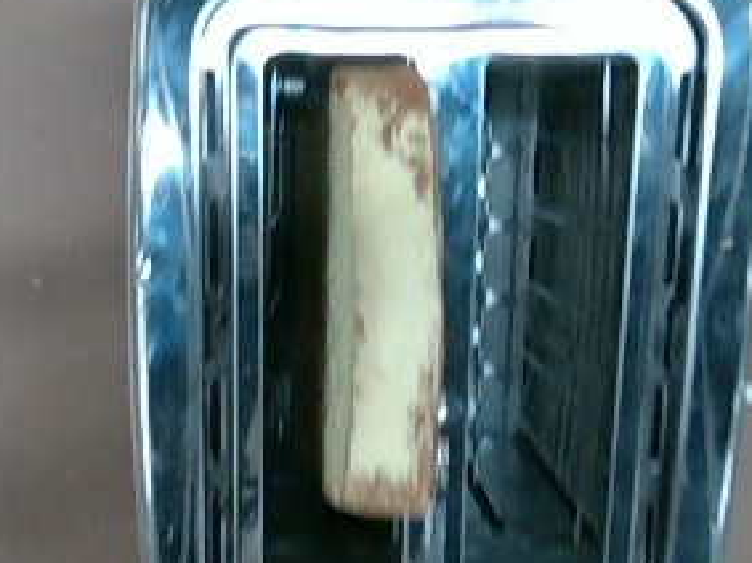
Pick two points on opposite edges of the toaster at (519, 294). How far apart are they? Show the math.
Real size ≈ 15.3 cm
Opposite edges: (132, 284), (751, 301)
Apparent size = √((751 − 132)² + (301 − 284)²) = 619 px
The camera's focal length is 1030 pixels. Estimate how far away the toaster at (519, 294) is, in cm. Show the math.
Distance from the camera = focal length × real size / apparent size = 1030 × 15.3 / 619 = 25.5 cm
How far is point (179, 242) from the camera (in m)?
0.249
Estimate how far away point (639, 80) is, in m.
0.248
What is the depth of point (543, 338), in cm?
34.2
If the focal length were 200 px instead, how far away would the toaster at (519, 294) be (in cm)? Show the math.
Distance from the camera = focal length × real size / apparent size = 200 × 15.3 / 619 = 4.9 cm
